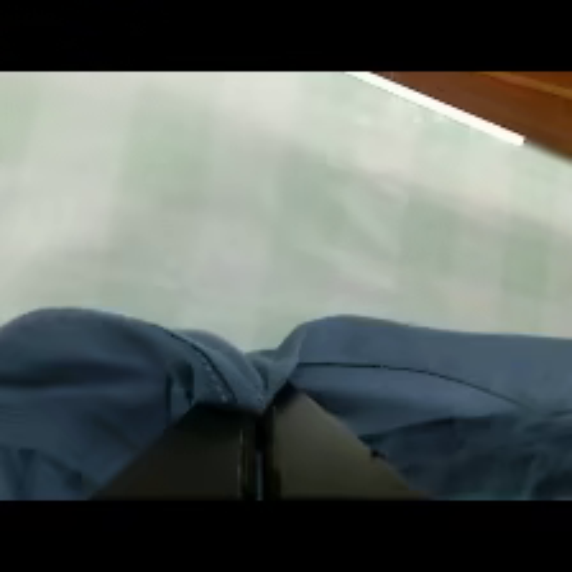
Which is closer to where the photo was taken from, point column 228, row 292 or point column 511, row 312? Answer: Out of point column 228, row 292 and point column 511, row 312, closest to the camera is point column 228, row 292.
Which is closer to where the photo was taken from, point column 412, row 248 or point column 67, row 164? Answer: Out of point column 412, row 248 and point column 67, row 164, closest to the camera is point column 67, row 164.
Which is closer to where the photo was taken from, point column 384, row 203 or point column 88, row 192? Answer: Out of point column 384, row 203 and point column 88, row 192, closest to the camera is point column 88, row 192.
